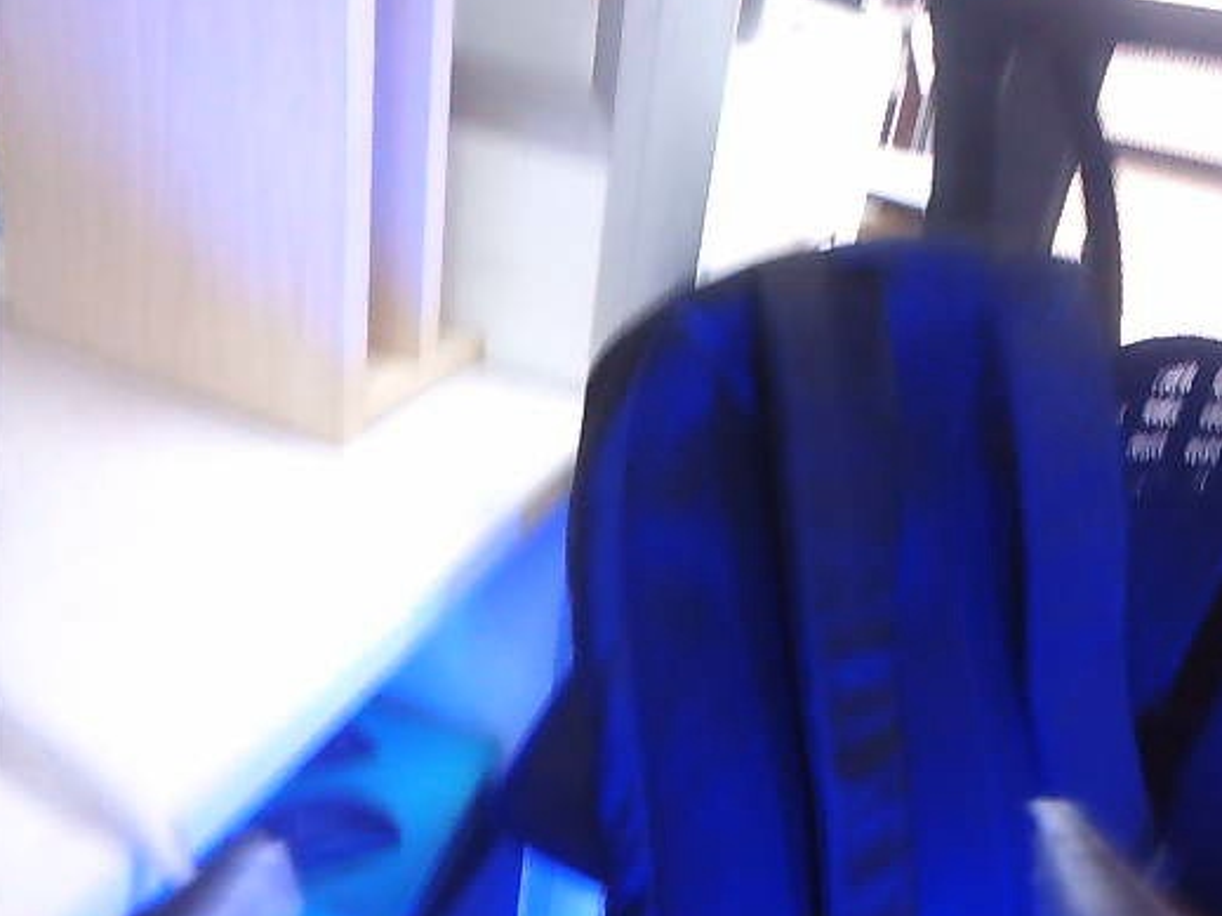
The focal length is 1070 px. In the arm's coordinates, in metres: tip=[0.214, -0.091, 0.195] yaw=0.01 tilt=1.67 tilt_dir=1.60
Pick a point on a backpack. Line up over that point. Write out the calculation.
Backpack: pixel (858, 603)
Spot straight below the gripper: below the image
Gap right in the image ~ 0.073 m
Gap up in the image ~ 0.290 m
Image right, in the arm's axes = (cos(yaw), sin(yaw)) = (cos(0.01), sin(0.01)) = (1.000, 0.010)
Image up, in the arm's axes = (-sin(yaw), cos(yaw)) = (-0.010, 1.000)
Move = gap right * image right + gap up * image up = 0.073 * (1.000, 0.010) + 0.290 * (-0.010, 1.000) = (0.070, 0.291) m
Goal = tip + move = (0.214, -0.091) + (0.070, 0.291) = (0.284, 0.200) m
Distance to move = sqrt(0.070**2 + 0.291**2) = 0.299 m
Already lined up (within 0.02 m)? 0.299 >= 0.02, so no
